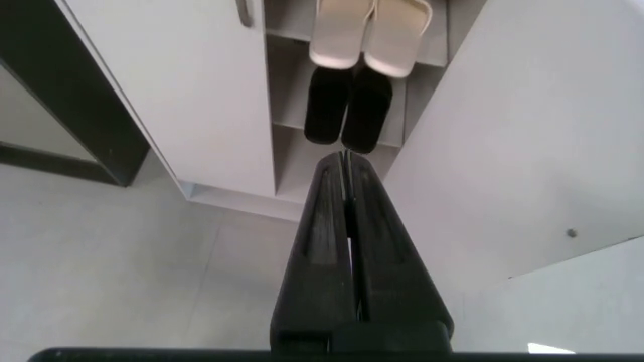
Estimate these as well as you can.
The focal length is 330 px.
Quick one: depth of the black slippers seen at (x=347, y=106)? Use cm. approx. 69.6 cm
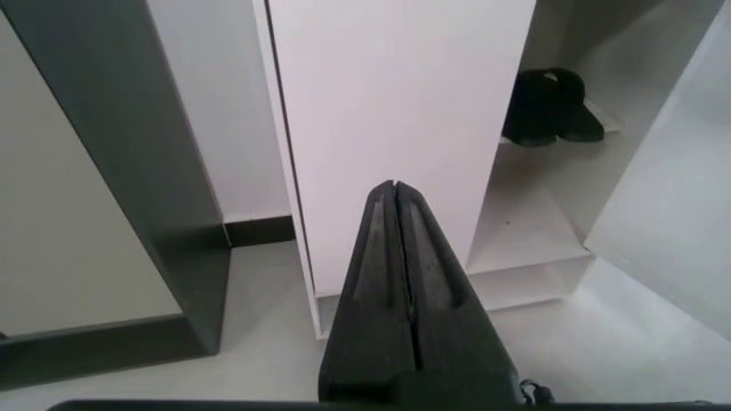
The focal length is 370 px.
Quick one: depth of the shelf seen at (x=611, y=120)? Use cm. approx. 50.5 cm
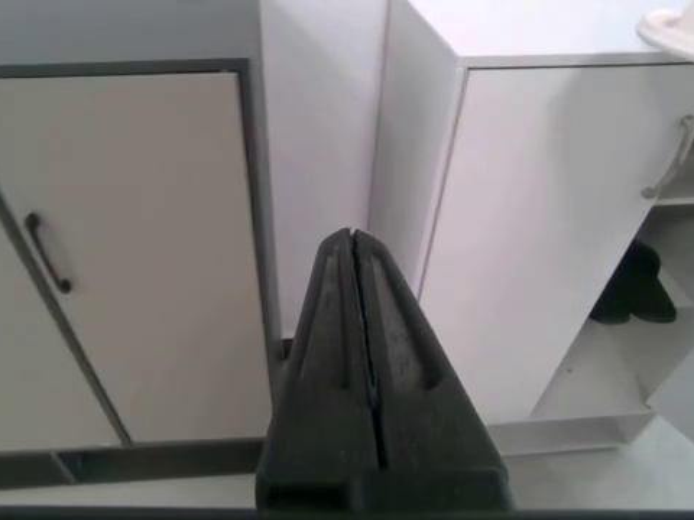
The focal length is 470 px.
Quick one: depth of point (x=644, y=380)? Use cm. approx. 81.1 cm
